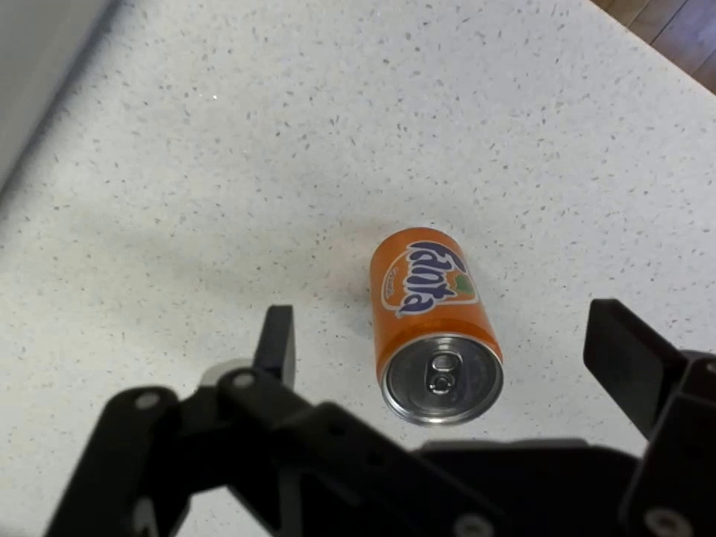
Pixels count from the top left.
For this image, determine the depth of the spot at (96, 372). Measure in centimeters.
37.1 centimeters
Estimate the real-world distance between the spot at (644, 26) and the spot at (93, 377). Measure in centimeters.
118.0 centimeters
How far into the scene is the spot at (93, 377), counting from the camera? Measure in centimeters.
37.3 centimeters
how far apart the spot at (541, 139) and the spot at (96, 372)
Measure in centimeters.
32.1 centimeters
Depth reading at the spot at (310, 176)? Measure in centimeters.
30.2 centimeters
